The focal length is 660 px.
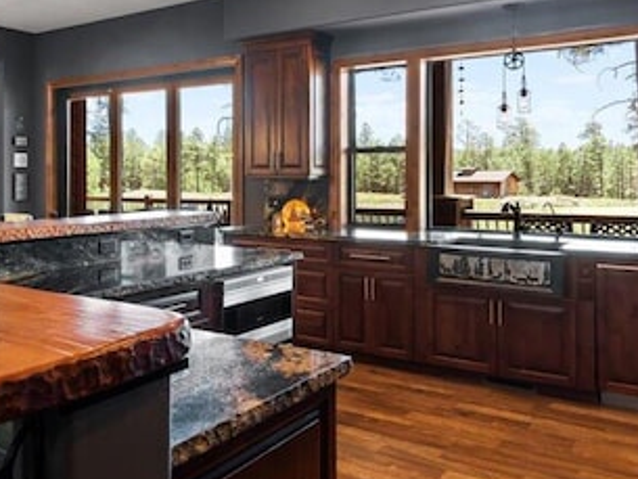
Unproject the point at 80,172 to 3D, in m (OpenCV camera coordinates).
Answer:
(-2.68, -0.76, 7.21)

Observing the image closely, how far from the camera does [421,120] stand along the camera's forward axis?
16.7ft

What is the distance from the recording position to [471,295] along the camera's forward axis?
434cm

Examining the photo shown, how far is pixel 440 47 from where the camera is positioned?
16.1 feet

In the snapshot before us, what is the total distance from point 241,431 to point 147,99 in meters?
5.93

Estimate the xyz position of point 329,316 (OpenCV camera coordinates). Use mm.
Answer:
(64, 548, 4854)

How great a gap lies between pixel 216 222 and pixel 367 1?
194 cm

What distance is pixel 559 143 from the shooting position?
4853 millimetres

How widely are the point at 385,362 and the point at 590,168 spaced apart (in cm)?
197

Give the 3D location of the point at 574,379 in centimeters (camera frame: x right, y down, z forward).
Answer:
(149, 81, 408)

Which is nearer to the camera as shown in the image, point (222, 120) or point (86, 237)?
point (86, 237)

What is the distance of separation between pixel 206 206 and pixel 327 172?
1541 mm

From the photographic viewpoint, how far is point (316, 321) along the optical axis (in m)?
4.91

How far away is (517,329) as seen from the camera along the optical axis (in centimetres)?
422

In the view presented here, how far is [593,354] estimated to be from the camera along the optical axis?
13.2ft

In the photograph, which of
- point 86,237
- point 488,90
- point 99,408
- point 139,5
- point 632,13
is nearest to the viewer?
point 99,408

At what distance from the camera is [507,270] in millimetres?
4193

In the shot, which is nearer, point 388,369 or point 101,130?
point 388,369

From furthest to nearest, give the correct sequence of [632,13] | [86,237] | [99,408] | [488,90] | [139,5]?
1. [139,5]
2. [488,90]
3. [632,13]
4. [86,237]
5. [99,408]

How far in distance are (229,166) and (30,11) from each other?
8.41ft

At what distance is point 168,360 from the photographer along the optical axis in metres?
0.84

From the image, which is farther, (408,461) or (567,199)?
(567,199)

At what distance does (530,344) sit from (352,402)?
115cm
